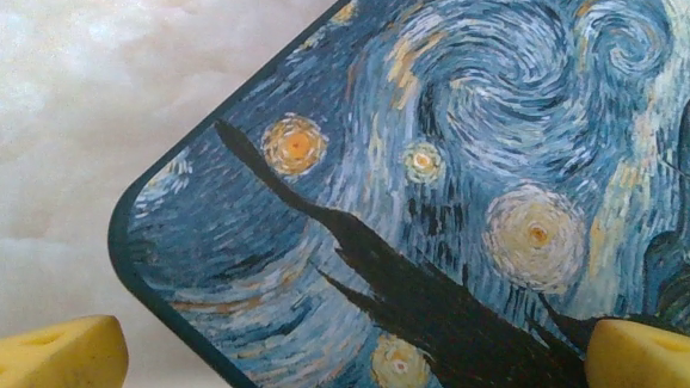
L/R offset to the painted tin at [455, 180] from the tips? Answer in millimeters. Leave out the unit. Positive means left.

-21

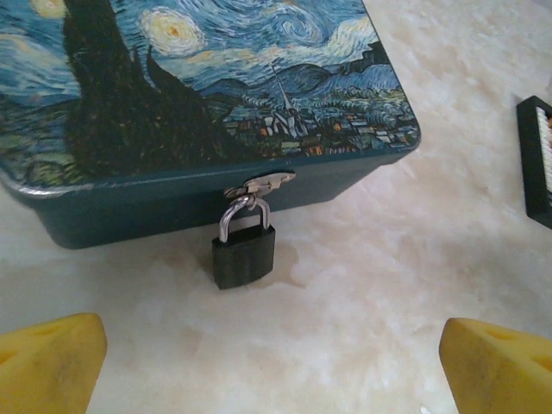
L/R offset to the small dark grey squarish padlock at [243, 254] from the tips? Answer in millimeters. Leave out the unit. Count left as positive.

14

